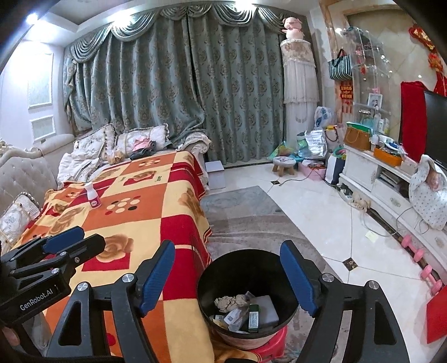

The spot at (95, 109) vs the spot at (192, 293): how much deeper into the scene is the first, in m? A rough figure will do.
1.2
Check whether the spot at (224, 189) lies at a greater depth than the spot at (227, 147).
no
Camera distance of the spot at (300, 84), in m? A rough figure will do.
1.7
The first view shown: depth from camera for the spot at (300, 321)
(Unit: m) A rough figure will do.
0.6
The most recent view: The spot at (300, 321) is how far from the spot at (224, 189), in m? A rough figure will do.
1.3
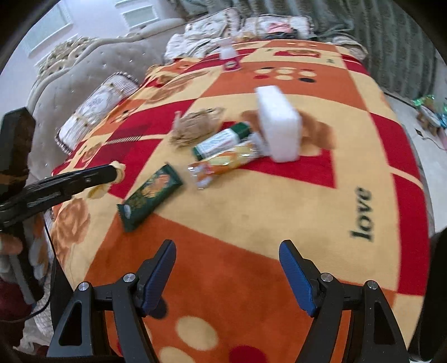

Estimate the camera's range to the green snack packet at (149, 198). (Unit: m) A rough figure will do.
0.2
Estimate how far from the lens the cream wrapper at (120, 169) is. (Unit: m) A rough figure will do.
0.2
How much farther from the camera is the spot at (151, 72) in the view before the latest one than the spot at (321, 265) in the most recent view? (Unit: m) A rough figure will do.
1.4
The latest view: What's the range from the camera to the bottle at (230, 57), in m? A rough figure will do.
0.3
